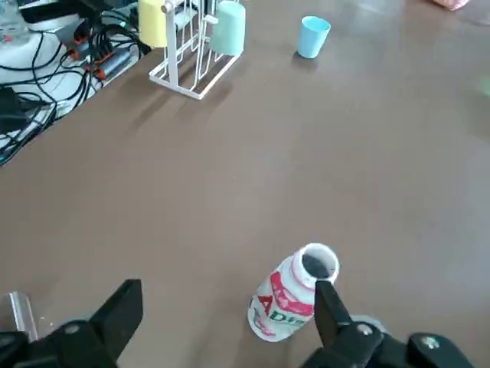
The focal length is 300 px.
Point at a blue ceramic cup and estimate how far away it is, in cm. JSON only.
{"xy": [227, 41], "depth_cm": 61.1}
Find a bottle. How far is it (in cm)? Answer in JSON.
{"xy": [281, 306], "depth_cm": 28.6}
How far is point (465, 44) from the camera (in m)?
1.021
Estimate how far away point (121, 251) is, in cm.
43.2
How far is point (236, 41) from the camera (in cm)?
61.6
